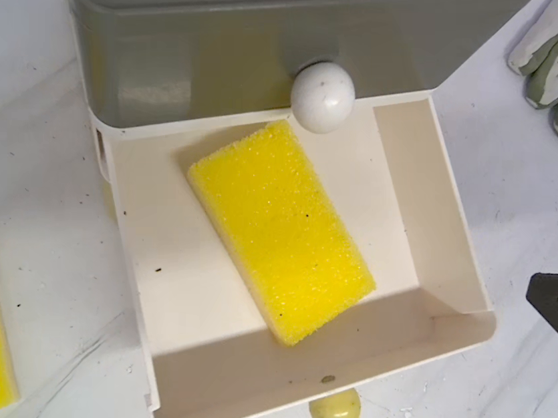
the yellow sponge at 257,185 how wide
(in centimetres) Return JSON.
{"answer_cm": 7}

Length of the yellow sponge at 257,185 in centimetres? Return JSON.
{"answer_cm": 12}

